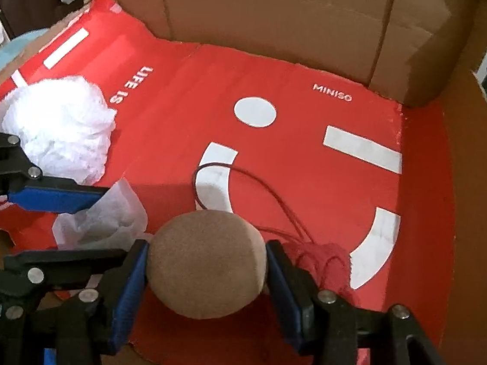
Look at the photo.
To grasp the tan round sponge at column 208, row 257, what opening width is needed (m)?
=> approximately 0.050 metres
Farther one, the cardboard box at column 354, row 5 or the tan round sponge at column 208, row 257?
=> the cardboard box
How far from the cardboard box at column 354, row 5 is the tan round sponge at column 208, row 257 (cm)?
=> approximately 20.3 centimetres
